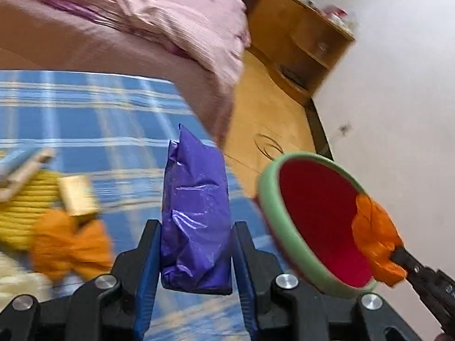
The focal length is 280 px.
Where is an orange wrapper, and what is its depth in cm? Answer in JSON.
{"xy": [70, 247], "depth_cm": 18.6}
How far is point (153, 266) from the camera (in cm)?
9.5
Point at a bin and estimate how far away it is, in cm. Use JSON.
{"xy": [315, 219], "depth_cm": 49.6}
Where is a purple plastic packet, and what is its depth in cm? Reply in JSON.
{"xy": [196, 219], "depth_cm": 11.2}
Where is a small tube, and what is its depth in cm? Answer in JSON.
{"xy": [22, 172], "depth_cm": 20.3}
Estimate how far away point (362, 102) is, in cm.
160.9
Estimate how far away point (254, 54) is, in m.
2.954
